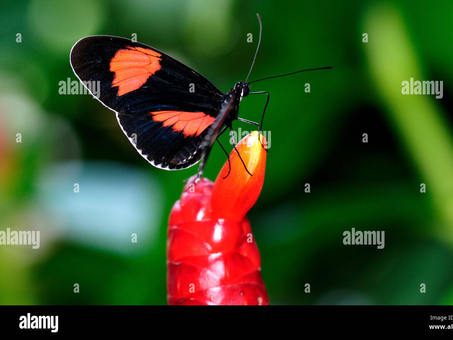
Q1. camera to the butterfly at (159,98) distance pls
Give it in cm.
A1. 15.3 centimetres

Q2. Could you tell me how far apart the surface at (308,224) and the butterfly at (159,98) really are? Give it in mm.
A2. 70 millimetres

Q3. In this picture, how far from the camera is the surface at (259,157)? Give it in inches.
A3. 4.7 inches

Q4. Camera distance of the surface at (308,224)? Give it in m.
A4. 0.203 metres

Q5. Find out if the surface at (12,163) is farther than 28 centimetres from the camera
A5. Nope

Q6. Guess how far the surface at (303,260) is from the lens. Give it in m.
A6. 0.203 metres

